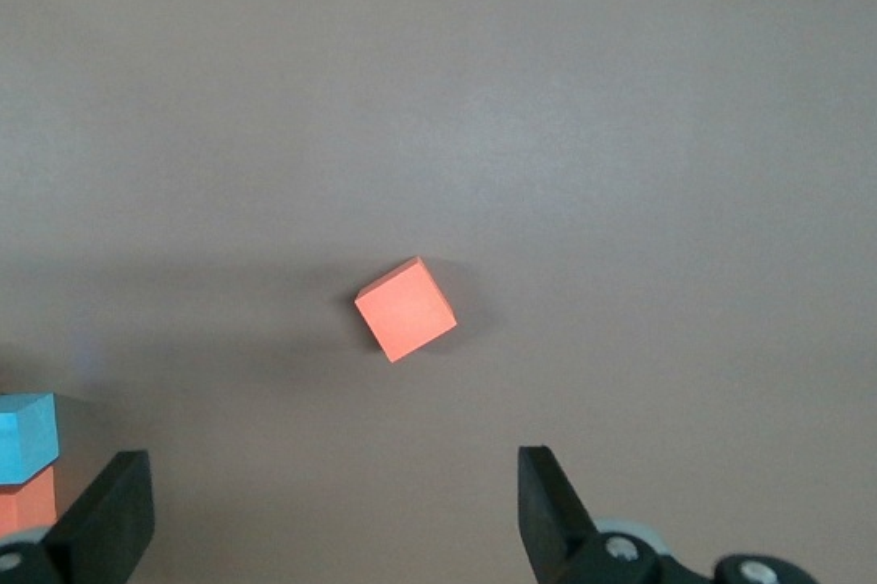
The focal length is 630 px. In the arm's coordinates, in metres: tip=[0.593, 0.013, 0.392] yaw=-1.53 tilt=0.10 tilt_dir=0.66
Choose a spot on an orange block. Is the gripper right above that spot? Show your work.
Orange block: pixel (403, 307)
Where the gripper would land: (386, 290)
Gap right in the picture ≈ 0.014 m
Gap up in the picture ≈ -0.014 m
Picture right, in the arm's axes = (cos(yaw), sin(yaw)) = (cos(-1.53), sin(-1.53)) = (0.041, -0.999)
Picture up, in the arm's axes = (-sin(yaw), cos(yaw)) = (0.999, 0.041)
Move = gap right · picture right + gap up · picture up = 0.014 · (0.041, -0.999) + (-0.014) · (0.999, 0.041) = (-0.013, -0.015) m
Target = tip + move = (0.593, 0.013) + (-0.013, -0.015) = (0.580, -0.002) m
Length of the move = √((-0.013)² + (-0.015)²) = 0.01985 m
Lined up (within 0.02 m)? 0.01985 < 0.02, so yes
